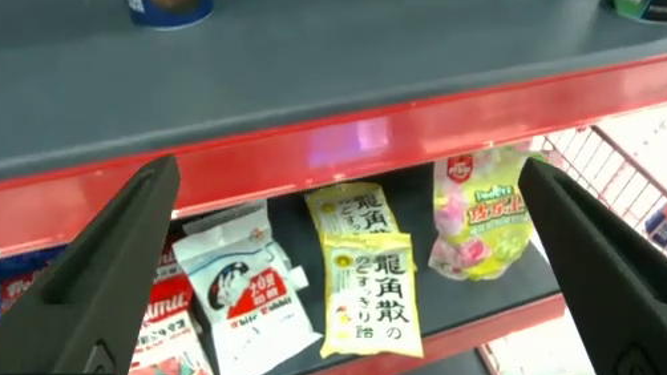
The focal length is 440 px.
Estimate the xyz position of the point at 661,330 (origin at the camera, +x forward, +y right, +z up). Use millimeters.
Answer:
(78, 57, -25)

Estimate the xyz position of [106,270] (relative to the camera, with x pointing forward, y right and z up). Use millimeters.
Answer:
(84, -45, -16)

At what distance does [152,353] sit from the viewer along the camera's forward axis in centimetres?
53.7

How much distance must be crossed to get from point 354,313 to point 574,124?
37.6 centimetres

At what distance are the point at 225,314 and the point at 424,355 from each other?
278mm

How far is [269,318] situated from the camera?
1.873 feet

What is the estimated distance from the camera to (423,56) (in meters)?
0.302

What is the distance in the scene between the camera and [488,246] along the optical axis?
61.7 centimetres

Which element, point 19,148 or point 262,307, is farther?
point 262,307

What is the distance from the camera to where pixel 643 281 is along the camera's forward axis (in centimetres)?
9.0

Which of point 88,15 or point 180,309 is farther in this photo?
point 180,309

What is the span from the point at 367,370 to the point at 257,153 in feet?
1.403

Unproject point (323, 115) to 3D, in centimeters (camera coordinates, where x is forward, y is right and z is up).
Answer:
(26.0, -0.7, 4.3)

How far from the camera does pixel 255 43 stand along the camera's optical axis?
1.037 feet

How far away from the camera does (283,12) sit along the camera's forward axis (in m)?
0.352

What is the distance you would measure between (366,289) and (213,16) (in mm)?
411

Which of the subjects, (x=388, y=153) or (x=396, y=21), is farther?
(x=396, y=21)

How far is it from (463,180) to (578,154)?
19.4 centimetres

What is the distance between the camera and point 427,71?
0.288 meters

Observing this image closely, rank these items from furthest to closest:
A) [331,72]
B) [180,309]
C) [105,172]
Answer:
[180,309], [331,72], [105,172]

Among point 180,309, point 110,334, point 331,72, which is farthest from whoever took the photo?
point 180,309

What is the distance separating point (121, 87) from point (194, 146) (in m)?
0.080

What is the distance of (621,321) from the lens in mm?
88
